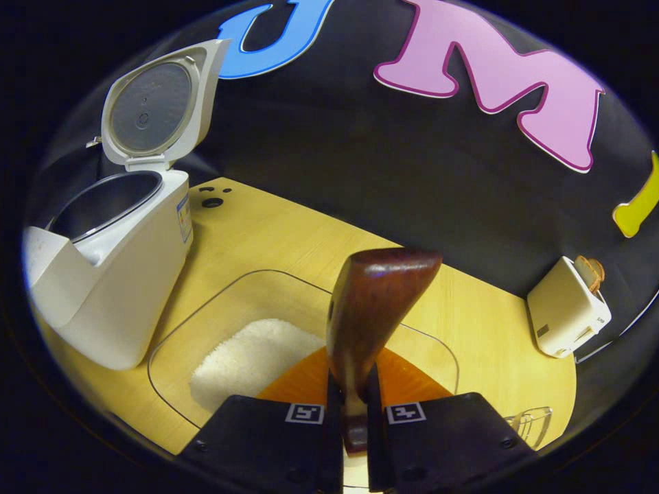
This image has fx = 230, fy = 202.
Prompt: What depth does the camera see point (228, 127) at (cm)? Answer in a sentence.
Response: From the lens, point (228, 127) is about 40 centimetres away.

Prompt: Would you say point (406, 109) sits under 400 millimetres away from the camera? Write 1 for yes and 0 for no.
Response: 1

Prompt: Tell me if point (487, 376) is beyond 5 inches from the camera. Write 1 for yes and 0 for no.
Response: 1

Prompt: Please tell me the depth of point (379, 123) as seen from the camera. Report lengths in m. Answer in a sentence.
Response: From the viewpoint of this photo, point (379, 123) is 0.29 metres away.

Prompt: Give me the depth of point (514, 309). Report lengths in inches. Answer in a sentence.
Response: From the viewpoint of this photo, point (514, 309) is 13 inches away.

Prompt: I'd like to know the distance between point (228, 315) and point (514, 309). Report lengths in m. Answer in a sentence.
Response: The straight-line distance between point (228, 315) and point (514, 309) is 0.55 metres.

